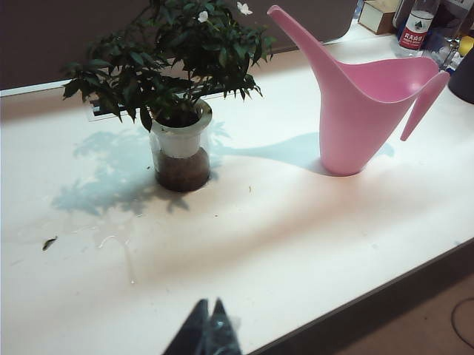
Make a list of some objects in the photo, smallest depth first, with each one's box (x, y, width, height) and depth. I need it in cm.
potted plant: [64, 0, 210, 192], 41.5 cm
pink watering can: [267, 5, 183, 171], 51.2 cm
clear plastic water bottle: [398, 0, 43, 56], 98.0 cm
cardboard box: [358, 0, 41, 35], 115.8 cm

